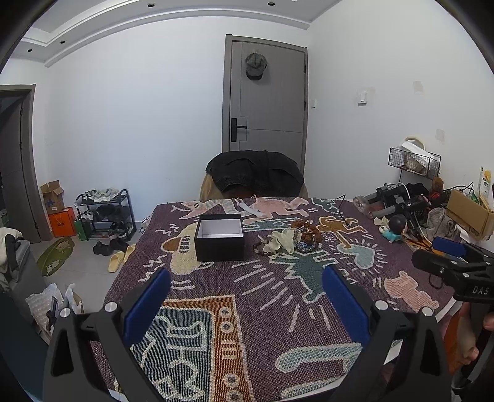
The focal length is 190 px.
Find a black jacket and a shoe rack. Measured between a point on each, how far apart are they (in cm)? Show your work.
Black jacket: at (255, 174), depth ≈ 89.4 cm
Shoe rack: at (105, 213), depth ≈ 157.4 cm
Gap across the image ≈ 153.3 cm
Depth gap = 157.4 - 89.4 = 68.0 cm
Distance = √(gap across the image² + depth gap²) = √(153.3² + 68.0²) = 167.7 cm
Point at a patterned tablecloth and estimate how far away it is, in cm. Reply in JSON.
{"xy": [247, 309], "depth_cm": 28.6}
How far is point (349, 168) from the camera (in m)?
1.28
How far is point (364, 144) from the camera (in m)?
1.07
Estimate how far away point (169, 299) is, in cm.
28.9
